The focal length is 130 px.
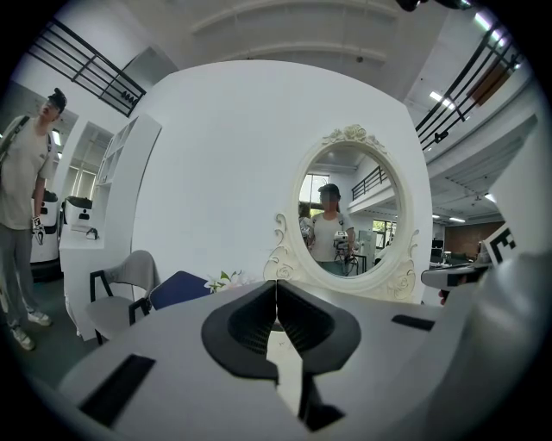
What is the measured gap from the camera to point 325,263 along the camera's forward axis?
48.7cm

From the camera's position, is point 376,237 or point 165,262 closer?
point 376,237

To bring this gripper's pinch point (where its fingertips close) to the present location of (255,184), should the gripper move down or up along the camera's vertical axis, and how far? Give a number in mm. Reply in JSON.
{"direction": "up", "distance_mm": 209}

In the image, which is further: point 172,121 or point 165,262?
point 172,121

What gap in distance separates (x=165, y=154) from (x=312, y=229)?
115.9 cm

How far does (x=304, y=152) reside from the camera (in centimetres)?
54.3

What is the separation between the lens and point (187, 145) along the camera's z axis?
2.357 feet

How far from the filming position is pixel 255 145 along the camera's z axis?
600mm

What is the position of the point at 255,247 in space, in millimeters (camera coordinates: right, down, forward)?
(-81, 123, 552)

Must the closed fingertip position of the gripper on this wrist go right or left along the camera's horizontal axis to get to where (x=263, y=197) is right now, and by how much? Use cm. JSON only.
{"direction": "left", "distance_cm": 5.6}

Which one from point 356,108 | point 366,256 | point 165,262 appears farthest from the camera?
point 165,262

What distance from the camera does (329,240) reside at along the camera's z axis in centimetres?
50.0

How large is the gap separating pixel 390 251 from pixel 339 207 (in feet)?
0.958

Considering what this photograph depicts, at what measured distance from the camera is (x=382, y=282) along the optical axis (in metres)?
0.402

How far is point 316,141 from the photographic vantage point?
51.3cm

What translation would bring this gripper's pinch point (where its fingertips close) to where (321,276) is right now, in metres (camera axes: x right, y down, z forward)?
(0.164, 0.160, 0.333)

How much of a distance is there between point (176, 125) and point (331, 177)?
1259 mm

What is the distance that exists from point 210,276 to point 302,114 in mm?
954

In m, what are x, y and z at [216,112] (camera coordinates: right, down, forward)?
(-0.394, -0.734, 0.704)

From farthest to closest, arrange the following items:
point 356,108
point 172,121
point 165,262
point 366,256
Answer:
1. point 172,121
2. point 165,262
3. point 356,108
4. point 366,256

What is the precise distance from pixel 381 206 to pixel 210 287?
75.1 centimetres

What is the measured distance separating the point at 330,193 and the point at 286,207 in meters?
0.200

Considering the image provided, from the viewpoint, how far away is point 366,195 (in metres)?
0.490

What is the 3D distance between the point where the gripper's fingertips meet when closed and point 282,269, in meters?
0.389

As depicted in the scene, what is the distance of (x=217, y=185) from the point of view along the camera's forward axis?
61.9 cm

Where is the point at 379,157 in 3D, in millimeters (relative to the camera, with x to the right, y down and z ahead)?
(465, -275, 453)
